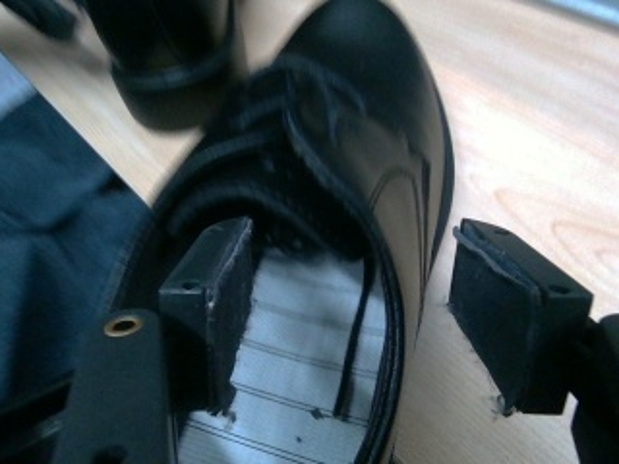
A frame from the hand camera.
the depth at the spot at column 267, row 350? around 169 mm
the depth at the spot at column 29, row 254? around 243 mm
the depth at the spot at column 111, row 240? around 256 mm
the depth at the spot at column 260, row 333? around 172 mm
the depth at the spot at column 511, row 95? around 241 mm
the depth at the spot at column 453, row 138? around 231 mm
